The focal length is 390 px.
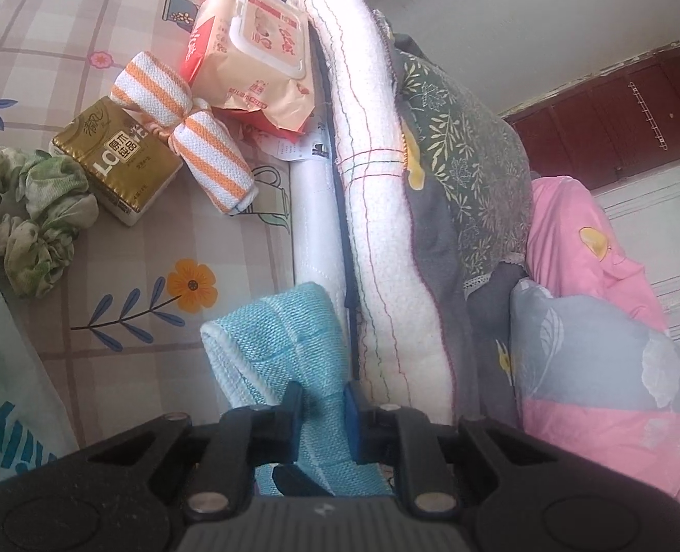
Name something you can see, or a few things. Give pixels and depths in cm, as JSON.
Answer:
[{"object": "gold tissue pack", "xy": [117, 160], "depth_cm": 18.7}, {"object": "green scrunchie", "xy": [25, 212], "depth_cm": 15.2}, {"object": "white fleece", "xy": [375, 181], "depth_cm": 29.8}, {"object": "pink quilt", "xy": [592, 320], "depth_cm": 41.8}, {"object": "light blue woven towel", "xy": [288, 340], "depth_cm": 15.0}, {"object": "orange-striped rolled cloth", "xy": [184, 129], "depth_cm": 21.8}]

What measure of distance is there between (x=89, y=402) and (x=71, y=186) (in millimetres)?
113

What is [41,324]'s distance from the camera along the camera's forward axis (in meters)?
0.156

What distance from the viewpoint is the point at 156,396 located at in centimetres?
19.3

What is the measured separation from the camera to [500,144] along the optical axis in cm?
56.0

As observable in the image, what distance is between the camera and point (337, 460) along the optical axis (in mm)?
145

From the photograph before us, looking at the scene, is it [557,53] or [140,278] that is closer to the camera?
[140,278]

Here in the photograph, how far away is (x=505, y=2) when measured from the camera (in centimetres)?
150.2

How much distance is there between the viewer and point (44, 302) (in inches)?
6.33

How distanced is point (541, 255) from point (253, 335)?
0.626 metres

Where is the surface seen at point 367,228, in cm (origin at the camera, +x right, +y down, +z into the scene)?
(2.1, -3.7, 29.6)

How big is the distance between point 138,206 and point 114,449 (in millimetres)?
161

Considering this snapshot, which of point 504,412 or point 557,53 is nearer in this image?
point 504,412

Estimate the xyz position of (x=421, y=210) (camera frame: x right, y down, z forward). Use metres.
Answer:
(0.067, -0.054, 0.308)

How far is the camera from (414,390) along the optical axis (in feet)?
0.889

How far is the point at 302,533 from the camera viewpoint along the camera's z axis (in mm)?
50

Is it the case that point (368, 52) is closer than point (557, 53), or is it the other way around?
point (368, 52)

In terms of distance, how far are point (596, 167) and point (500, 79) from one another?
0.849 meters
